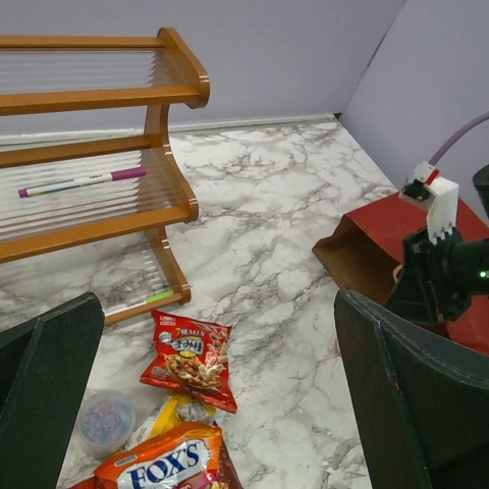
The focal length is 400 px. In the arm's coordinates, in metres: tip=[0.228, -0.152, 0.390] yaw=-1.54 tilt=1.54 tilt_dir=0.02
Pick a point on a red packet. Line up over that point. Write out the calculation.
Red packet: pixel (187, 361)
Where the gripper would land: (137, 461)
Offset right in the image ≈ 0.044 m
Offset up in the image ≈ 0.111 m
Image right, in the arm's axes = (cos(yaw), sin(yaw)) = (cos(-1.54), sin(-1.54)) = (0.031, -1.000)
Image up, in the arm's axes = (-sin(yaw), cos(yaw)) = (1.000, 0.031)
Move = offset right × image right + offset up × image up = 0.044 × (0.031, -1.000) + 0.111 × (1.000, 0.031) = (0.112, -0.041) m
New position = tip + move = (0.228, -0.152) + (0.112, -0.041) = (0.340, -0.193) m
Distance to move = √(0.112² + (-0.041)²) = 0.119 m
Lined up before moving (within 0.02 m)? 0.119 ≥ 0.02, so no
